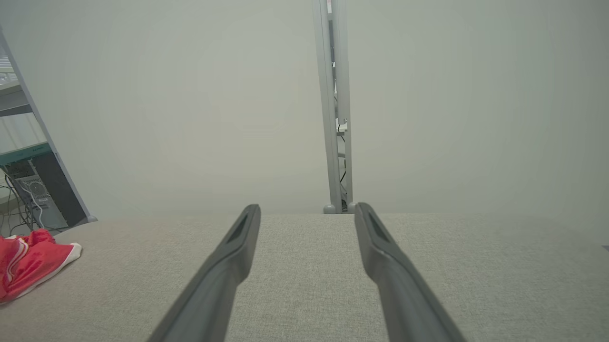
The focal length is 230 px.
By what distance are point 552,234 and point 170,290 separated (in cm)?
52.6

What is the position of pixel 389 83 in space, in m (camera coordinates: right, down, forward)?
(0.211, -0.263, 0.580)

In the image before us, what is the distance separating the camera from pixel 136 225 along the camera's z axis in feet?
1.642

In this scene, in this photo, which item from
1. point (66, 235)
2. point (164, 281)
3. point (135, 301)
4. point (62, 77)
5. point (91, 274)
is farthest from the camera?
point (62, 77)

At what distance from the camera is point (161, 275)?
31.8 cm

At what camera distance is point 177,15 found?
58.7cm

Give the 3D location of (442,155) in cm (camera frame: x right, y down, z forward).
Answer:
(36.9, -9.0, 62.7)

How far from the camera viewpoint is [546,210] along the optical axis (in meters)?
0.633

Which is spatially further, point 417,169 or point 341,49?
point 417,169

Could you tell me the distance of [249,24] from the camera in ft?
1.881

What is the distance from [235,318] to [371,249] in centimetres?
21.6

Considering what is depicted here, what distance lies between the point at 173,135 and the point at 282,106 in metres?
0.359

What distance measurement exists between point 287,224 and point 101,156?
0.780m

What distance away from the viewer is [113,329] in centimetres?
24.5

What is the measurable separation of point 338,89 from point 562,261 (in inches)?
21.13

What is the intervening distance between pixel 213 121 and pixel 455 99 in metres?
0.645

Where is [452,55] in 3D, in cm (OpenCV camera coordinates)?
(34.0, -30.8, 53.2)

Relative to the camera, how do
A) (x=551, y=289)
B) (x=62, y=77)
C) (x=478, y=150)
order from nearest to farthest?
(x=551, y=289)
(x=478, y=150)
(x=62, y=77)

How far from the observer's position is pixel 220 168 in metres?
0.745

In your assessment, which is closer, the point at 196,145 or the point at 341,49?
the point at 341,49

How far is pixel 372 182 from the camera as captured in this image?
69.7 centimetres

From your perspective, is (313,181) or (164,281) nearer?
(164,281)

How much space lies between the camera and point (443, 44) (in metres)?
0.526
